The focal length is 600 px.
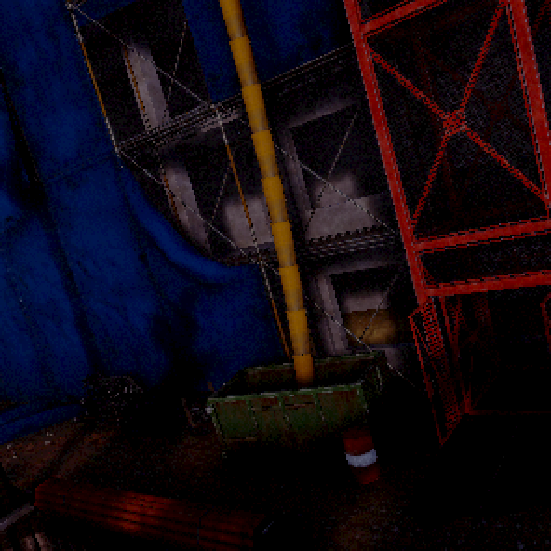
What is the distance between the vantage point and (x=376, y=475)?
11.2m

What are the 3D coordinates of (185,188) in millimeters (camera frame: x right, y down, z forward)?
(-2882, -2665, 18700)

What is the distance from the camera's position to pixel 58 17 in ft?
55.1

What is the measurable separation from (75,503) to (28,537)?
2.25 meters

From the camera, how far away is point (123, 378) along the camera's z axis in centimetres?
1850

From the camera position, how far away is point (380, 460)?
38.8 ft

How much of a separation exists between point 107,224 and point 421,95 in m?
10.9

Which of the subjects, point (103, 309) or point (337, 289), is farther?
point (337, 289)

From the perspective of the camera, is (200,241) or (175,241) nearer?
(175,241)

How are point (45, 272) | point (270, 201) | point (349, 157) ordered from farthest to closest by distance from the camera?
1. point (45, 272)
2. point (349, 157)
3. point (270, 201)

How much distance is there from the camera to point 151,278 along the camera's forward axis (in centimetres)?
1770

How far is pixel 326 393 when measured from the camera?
11931mm

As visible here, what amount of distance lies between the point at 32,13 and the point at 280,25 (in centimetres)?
872

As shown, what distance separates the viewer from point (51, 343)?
22.2 metres

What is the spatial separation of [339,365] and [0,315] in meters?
16.4

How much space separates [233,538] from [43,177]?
1423 centimetres

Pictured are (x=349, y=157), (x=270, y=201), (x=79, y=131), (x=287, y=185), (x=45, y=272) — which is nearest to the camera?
(x=270, y=201)

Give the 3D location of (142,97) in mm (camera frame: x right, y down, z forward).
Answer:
(-4110, -5370, 18253)

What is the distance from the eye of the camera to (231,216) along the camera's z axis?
2304 centimetres

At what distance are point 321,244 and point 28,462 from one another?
430 inches

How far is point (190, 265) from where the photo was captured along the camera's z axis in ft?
51.8

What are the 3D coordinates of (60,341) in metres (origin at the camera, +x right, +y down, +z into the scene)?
(-8.08, 2.51, 21.73)

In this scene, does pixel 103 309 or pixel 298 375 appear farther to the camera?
pixel 103 309
